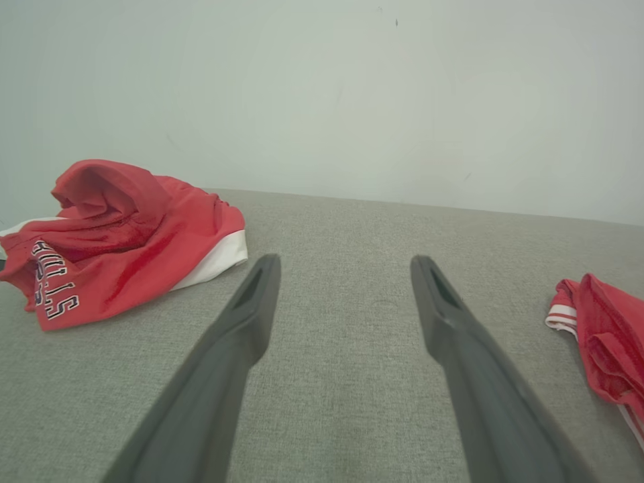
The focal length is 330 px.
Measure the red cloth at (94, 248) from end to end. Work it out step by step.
True size: about 18.0 cm
Opposite edges: (25, 307), (178, 179)
Size in pixels = sqrt((178 - 25)^2 + (307 - 179)^2) = 199 px
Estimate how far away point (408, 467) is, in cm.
17.9
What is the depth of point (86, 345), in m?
0.232
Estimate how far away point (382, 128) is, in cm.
60.3
